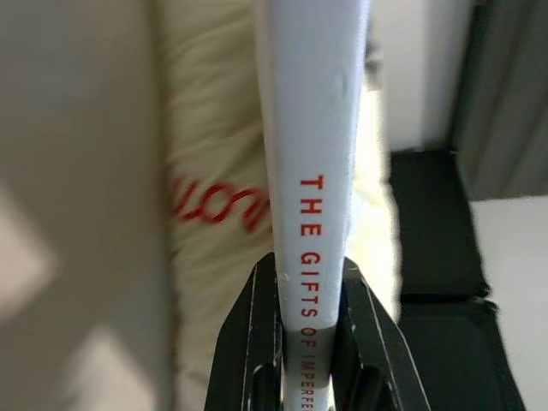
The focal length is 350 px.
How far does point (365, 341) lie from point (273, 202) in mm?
34

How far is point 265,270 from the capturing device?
0.086m

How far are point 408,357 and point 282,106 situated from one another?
0.176 ft

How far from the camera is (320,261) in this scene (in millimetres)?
65

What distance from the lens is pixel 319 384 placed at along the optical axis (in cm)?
8.7

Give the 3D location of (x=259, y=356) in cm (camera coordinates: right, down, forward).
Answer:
(-0.3, 2.9, 6.6)

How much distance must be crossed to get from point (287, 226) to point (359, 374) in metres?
0.032

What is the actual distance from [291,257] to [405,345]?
3.0cm

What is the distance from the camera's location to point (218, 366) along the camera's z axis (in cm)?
6.5

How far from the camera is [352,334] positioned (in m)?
0.071

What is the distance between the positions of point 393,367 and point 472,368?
972 mm

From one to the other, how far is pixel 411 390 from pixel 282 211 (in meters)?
0.040

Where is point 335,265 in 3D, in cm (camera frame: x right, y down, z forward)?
(1.1, 1.2, 6.6)

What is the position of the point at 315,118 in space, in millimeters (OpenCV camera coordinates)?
(6, -13, 54)

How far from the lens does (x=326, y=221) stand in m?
0.062

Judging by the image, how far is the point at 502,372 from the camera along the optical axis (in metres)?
0.825

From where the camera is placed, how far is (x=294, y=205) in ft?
0.198

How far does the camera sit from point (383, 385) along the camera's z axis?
0.208 feet
